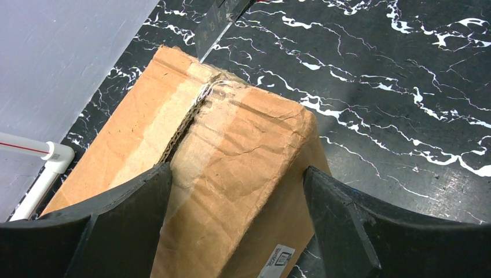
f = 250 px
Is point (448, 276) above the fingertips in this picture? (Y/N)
N.
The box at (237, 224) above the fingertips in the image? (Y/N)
N.
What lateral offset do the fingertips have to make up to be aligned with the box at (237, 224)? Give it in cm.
0.1 centimeters right.
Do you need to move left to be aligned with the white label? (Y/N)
N.
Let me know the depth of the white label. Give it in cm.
~17.9 centimeters.
